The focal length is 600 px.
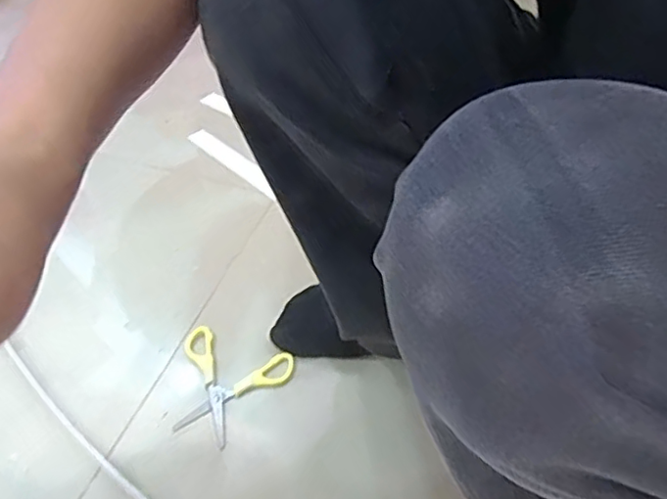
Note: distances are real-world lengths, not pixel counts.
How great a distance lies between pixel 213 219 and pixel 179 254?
6.4 centimetres

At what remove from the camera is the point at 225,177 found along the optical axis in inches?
29.34

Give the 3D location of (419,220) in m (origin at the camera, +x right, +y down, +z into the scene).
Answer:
(0.023, -0.008, 0.168)

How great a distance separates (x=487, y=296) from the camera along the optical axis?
0.493ft

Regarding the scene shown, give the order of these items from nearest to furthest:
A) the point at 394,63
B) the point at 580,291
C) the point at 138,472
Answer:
the point at 580,291
the point at 394,63
the point at 138,472

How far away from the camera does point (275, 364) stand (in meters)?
0.571

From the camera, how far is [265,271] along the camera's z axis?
0.651 metres

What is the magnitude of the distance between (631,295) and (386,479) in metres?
0.390

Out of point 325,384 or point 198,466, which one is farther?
point 325,384

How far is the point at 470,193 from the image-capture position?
0.159 metres

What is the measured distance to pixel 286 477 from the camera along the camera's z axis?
493 mm

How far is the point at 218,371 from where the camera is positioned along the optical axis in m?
0.563

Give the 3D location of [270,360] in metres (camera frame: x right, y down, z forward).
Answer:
(-0.062, 0.108, 0.574)

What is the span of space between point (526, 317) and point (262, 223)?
1.921 feet

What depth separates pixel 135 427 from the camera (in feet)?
1.710

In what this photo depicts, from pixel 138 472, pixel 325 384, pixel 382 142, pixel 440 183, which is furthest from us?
pixel 325 384

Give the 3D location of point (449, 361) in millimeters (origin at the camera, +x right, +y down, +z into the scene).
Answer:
(31, 31, 166)

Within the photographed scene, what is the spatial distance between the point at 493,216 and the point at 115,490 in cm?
42.9

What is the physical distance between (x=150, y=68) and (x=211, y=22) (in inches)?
1.66

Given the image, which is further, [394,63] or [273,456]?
[273,456]

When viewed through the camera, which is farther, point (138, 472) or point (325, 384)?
point (325, 384)

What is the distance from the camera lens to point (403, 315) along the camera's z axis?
18.1 cm

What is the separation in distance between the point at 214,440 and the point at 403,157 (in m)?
0.327
